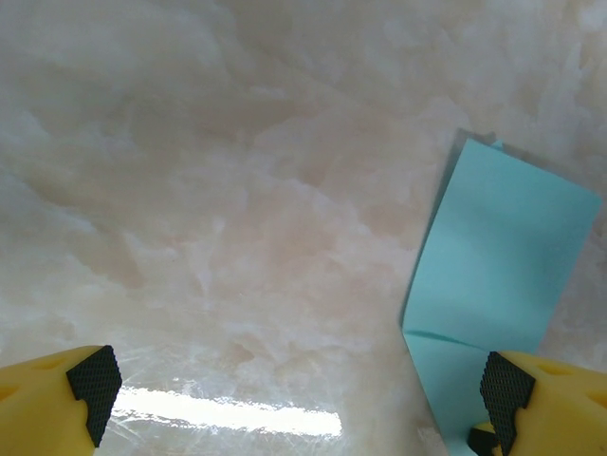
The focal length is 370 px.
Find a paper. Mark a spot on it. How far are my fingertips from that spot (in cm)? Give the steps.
Where the fingertips would meet: at (300, 367), depth ≈ 9.4 cm
Paper: at (510, 227), depth ≈ 20.3 cm
Ahead = object depth - fingertip depth = 20.3 - 9.4 = 10.9 cm
Right of the fingertips ≈ 11.6 cm
Down from the fingertips ≈ -3.6 cm
Straight-line distance = √(ahead² + right² + down²) = √(10.9² + 11.6² + (-3.6)²) = 16.3 cm
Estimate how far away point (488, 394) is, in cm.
9.2
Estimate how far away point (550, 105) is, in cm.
20.3
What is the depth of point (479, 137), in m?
0.188
